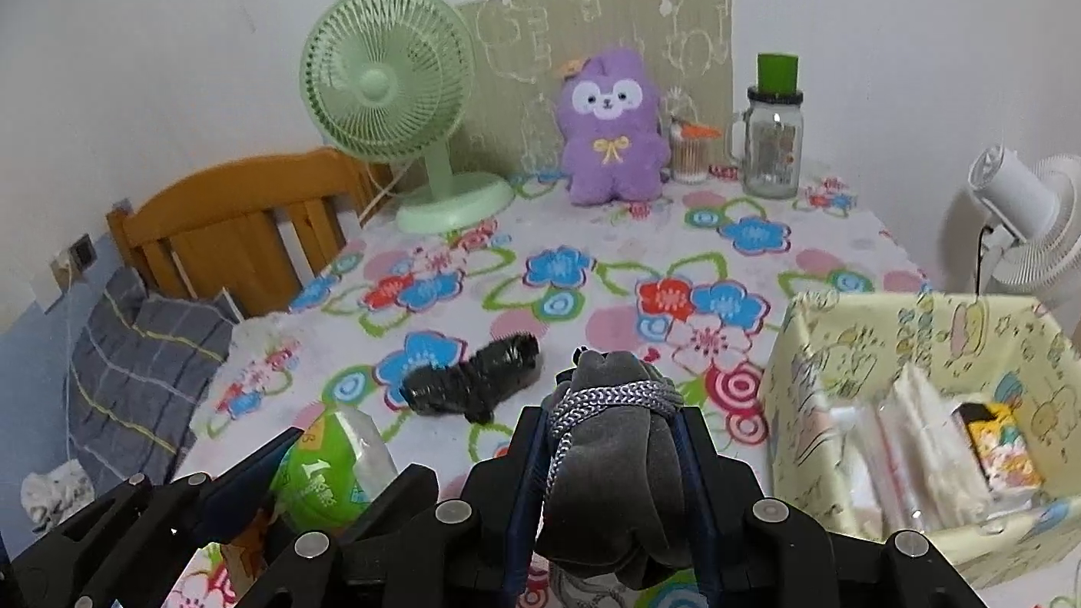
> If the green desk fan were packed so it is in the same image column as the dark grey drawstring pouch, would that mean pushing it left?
no
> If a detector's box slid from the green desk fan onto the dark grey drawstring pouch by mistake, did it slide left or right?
right
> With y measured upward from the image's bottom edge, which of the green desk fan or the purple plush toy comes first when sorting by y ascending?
the purple plush toy
